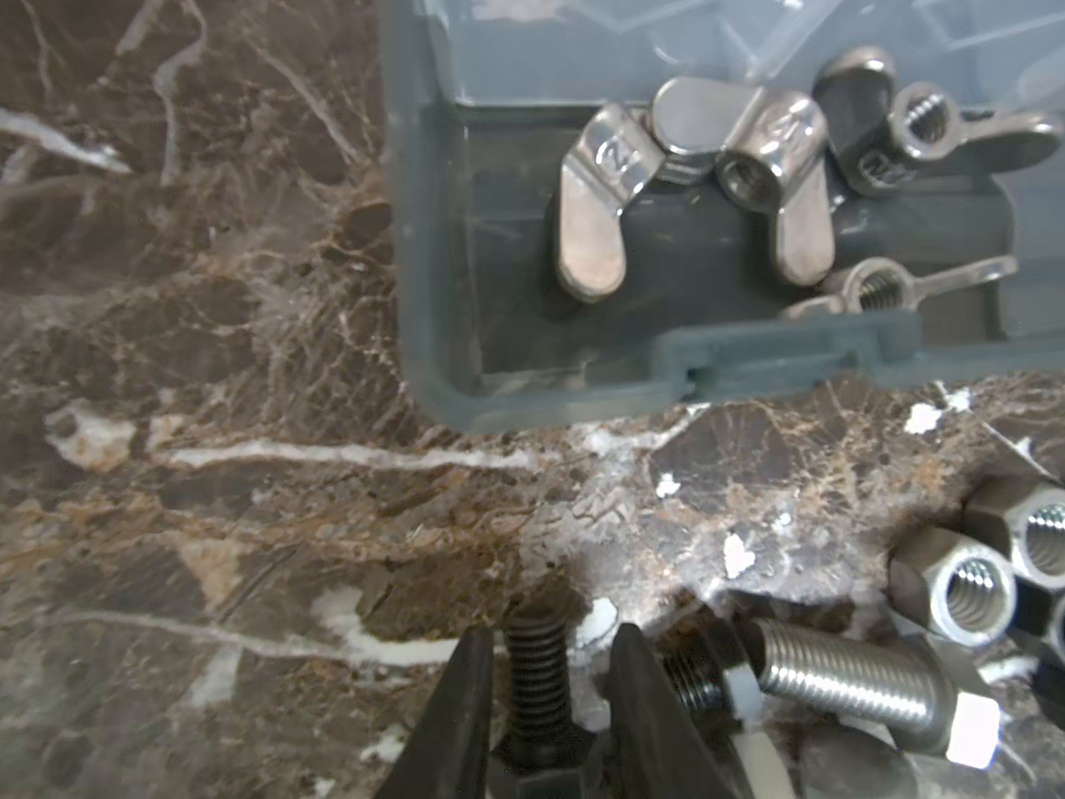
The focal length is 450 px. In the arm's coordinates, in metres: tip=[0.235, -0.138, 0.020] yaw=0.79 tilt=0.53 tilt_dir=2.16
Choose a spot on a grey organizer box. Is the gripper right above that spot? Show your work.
Grey organizer box: at (503, 68)
Going straight down, the gripper lands at: (545, 650)
Gap right in the picture ≈ -0.010 m
Gap up in the picture ≈ 0.112 m
Picture right, in the arm's axes = (cos(yaw), sin(yaw)) = (cos(0.79), sin(0.79)) = (0.704, 0.710)
Picture up, in the arm's axes = (-sin(yaw), cos(yaw)) = (-0.710, 0.704)
Move = gap right × picture right + gap up × picture up = -0.010 × (0.704, 0.710) + 0.112 × (-0.710, 0.704) = (-0.087, 0.072) m
Target = tip + move = (0.235, -0.138) + (-0.087, 0.072) = (0.148, -0.066) m
Length of the move = √((-0.087)² + 0.072²) = 0.113 m
Lined up (within 0.02 m)? 0.113 ≥ 0.02, so no
